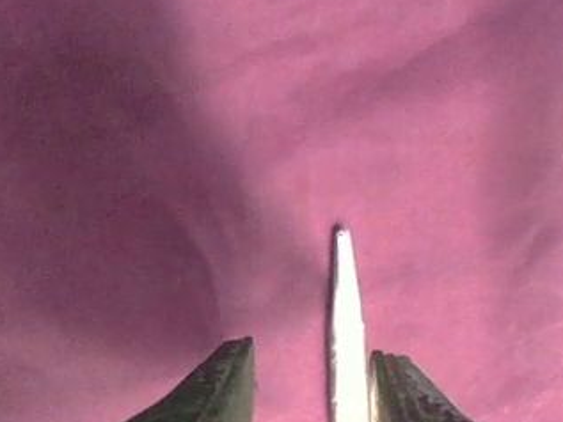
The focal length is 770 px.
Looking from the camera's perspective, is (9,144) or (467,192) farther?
(467,192)

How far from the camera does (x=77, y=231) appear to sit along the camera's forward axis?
130mm

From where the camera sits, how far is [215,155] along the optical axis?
13.8 cm

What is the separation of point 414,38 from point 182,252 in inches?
2.39

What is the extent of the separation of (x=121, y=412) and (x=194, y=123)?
0.059 metres

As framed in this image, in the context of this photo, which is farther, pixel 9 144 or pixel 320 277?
pixel 320 277

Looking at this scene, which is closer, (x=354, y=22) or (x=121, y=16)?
(x=121, y=16)

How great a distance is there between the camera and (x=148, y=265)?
13.9 centimetres

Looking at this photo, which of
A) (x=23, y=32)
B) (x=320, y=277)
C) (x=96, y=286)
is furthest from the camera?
(x=320, y=277)

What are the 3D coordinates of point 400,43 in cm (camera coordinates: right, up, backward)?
(2.3, 3.2, -14.8)

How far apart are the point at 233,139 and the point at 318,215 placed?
27mm

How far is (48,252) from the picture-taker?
12.9cm

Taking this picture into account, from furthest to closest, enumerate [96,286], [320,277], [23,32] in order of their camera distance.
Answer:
[320,277] → [96,286] → [23,32]

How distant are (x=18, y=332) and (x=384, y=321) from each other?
0.271 feet

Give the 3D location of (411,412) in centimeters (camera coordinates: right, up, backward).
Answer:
(1.8, -2.9, -10.6)

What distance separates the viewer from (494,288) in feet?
0.629

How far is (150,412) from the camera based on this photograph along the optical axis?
0.105m

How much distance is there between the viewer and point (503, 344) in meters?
0.203

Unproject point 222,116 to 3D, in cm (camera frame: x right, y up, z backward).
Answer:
(-1.0, 1.6, -13.6)

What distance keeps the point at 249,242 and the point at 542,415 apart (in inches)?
5.17

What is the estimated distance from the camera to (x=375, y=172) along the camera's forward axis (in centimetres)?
15.8

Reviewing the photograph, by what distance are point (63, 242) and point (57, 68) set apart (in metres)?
0.029

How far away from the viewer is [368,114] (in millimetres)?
151
